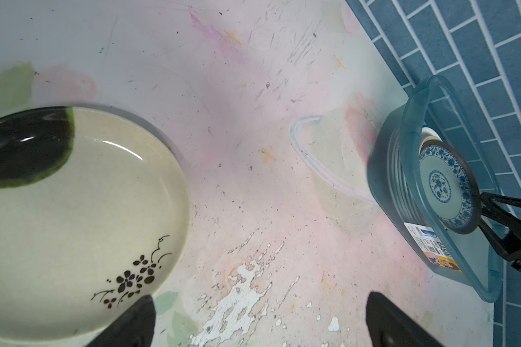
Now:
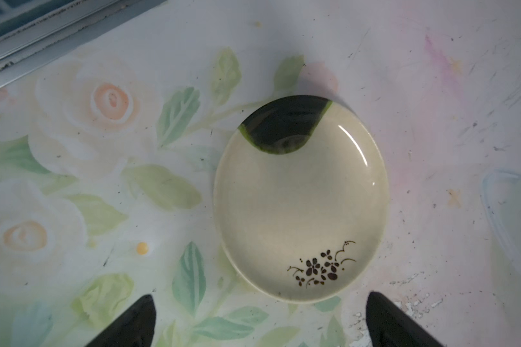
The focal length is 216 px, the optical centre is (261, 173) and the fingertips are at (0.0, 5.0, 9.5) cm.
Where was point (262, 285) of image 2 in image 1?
[50, 334]
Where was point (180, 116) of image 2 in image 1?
out of view
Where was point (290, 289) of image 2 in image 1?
[94, 319]
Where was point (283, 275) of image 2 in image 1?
[86, 307]
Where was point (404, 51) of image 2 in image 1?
[170, 33]
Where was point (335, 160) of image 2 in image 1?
[116, 164]
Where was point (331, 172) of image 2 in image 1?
[117, 178]
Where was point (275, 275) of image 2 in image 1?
[73, 312]
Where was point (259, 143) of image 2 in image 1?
out of view
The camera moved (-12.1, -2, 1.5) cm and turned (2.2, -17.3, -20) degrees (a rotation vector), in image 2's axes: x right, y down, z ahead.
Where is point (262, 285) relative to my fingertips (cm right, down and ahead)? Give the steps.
In image 1: (50, 334)
Lens distortion: small
Corrected for the turn = (50, 334) rotated by (-2.2, 17.3, 20) degrees = (116, 253)
Disparity in x = 116 - 262 = -146 px
Pixels from centre = 116 - 261 = -145 px
Depth = (focal length × move right - pixels from centre × move ahead) / disparity = (216 × (-12.1) - (-145) × 1.5) / (-146) = (-2613.6 - (-217.5)) / (-146) = -2396.1 / (-146) = 16.4 cm
Right of the camera ≈ 0.1 cm
Down from the camera ≈ 7.9 cm
Offset = (right, down, depth) - fingertips = (0.1, 7.9, 16.4) - (0.0, 5.0, 9.5) = (0.1, 2.9, 6.9) cm
Between the fingers? no
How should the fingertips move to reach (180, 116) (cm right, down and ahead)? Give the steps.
In image 1: out of view, so can't triangulate
Depth by eye ≈ 16.1 cm
Right of the camera ≈ -6.1 cm
Down from the camera ≈ -4.0 cm
Offset = (right, down, depth) - fingertips = (-6.1, -4.0, 16.1) - (0.0, 5.0, 9.5) = (-6.1, -9.0, 6.6) cm
Between the fingers? no
